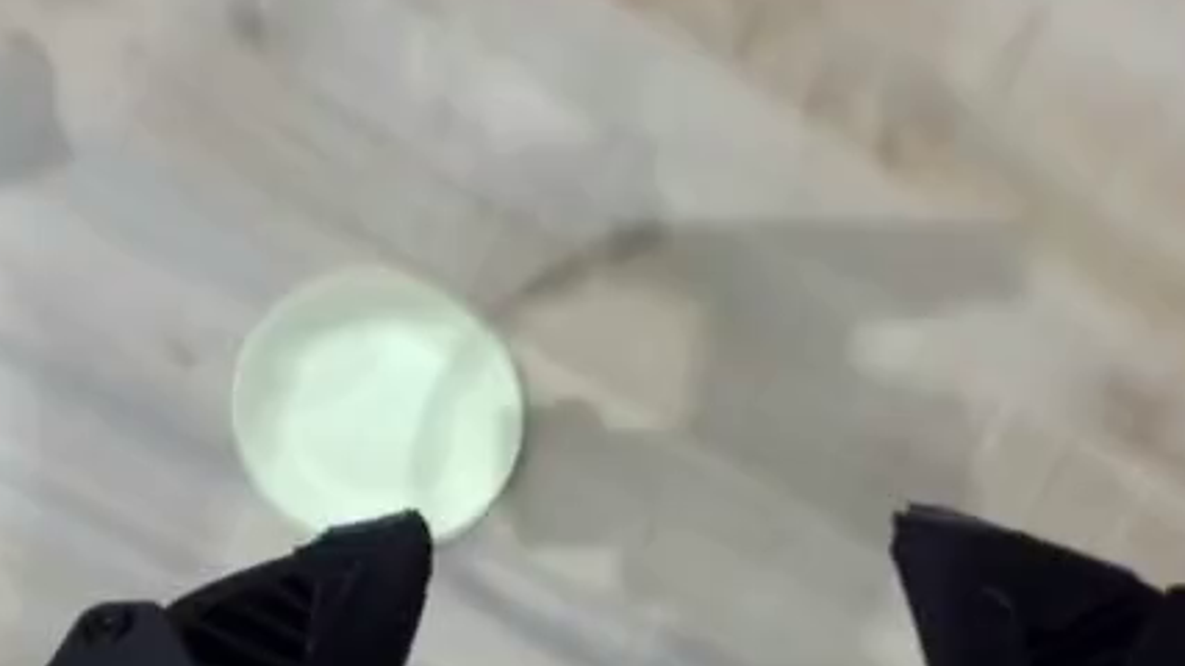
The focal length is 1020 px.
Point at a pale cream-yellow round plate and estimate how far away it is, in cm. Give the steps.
Position in the image: (376, 395)
Edges: (234, 389), (524, 413)
Size in pixels = √((524 − 234)² + (413 − 389)²) = 291 px
True size ≈ 11.5 cm
Depth = focal length × true size / size in pixels = 1020 × 11.5 / 291 = 40.3 cm
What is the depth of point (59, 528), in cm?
41.7
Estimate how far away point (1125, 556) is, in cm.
45.0
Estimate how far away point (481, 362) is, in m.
0.41
